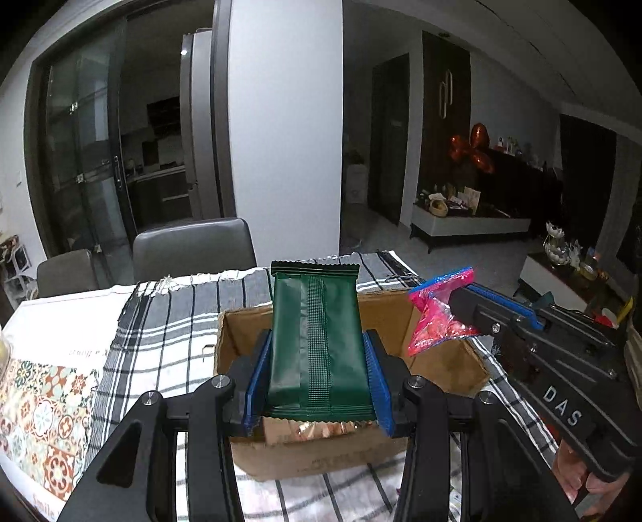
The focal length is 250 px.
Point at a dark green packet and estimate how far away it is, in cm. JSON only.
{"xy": [319, 374], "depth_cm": 9.7}
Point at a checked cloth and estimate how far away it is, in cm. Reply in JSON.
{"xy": [163, 345], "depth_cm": 38.2}
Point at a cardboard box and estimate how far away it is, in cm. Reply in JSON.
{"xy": [451, 365], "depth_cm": 22.3}
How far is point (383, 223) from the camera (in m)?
2.862
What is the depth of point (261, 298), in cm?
51.1
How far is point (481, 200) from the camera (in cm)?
231.1
